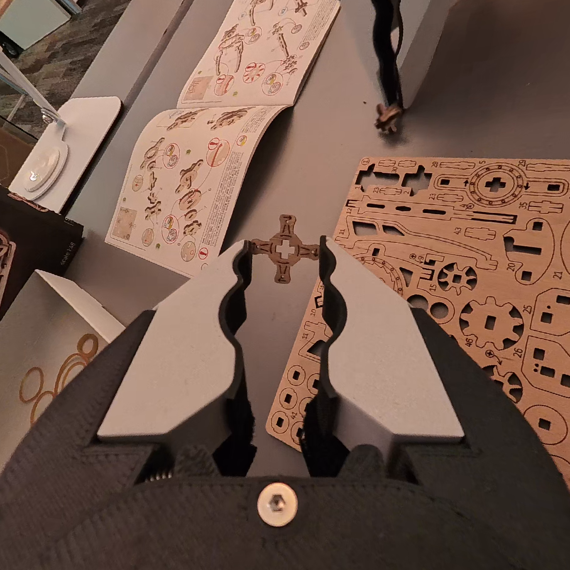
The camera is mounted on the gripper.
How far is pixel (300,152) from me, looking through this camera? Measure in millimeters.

about 228 millimeters

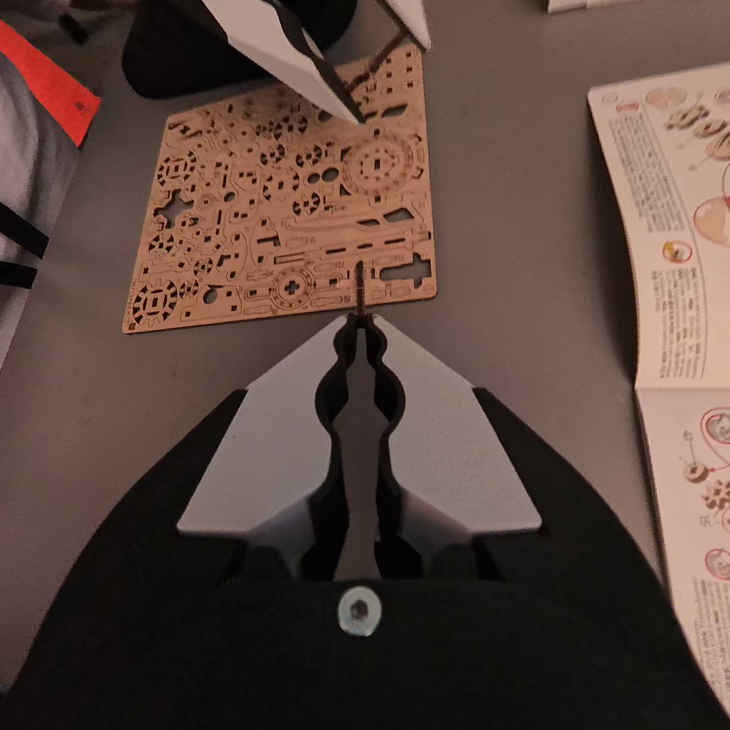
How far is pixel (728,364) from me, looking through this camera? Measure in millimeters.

about 130 millimeters

